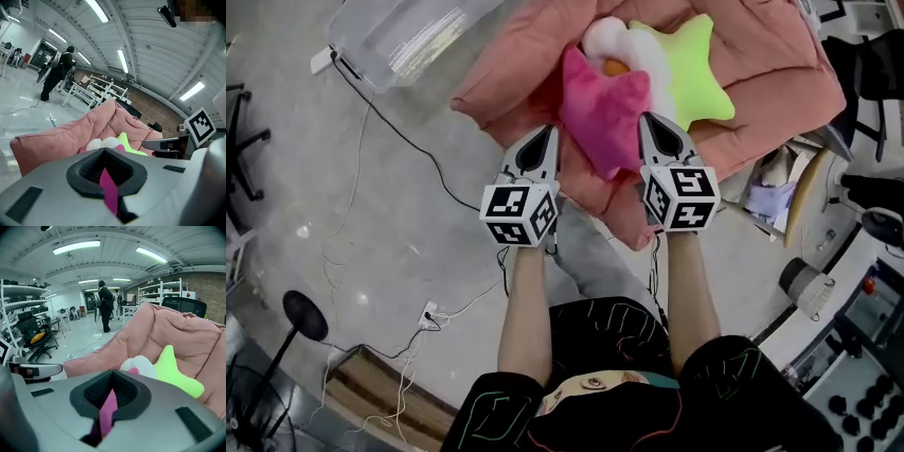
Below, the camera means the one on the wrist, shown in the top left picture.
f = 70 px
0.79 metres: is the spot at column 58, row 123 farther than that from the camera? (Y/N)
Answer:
Y
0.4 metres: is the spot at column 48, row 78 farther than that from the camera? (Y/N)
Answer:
Y
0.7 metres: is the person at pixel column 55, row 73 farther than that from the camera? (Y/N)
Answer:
Y
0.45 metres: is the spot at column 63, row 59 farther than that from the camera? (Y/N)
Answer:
Y
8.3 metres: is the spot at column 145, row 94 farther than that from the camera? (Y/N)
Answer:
N
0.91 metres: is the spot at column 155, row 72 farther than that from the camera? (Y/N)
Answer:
Y
